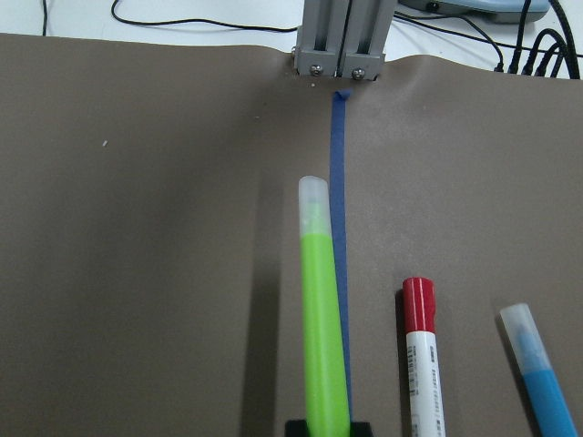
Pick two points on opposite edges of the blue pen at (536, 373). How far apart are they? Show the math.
Real size ≈ 1.5 cm
Edge pixels: (524, 378), (551, 368)
Apparent size = sqrt((551 - 524)^2 + (378 - 368)^2) = 29 px
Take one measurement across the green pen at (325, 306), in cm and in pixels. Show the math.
Real size ≈ 1.4 cm
Edge pixels: (304, 308), (338, 305)
Apparent size = sqrt((338 - 304)^2 + (308 - 305)^2) = 34 px
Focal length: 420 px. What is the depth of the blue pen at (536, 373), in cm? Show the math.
Depth = focal length * real size / apparent size = 420 * 1.5 / 29 = 21.7 cm
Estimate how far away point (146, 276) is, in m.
0.241
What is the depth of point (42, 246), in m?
0.248
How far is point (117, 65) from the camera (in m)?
0.333
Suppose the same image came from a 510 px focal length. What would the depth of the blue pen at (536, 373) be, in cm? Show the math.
Depth = focal length * real size / apparent size = 510 * 1.5 / 29 = 26.4 cm
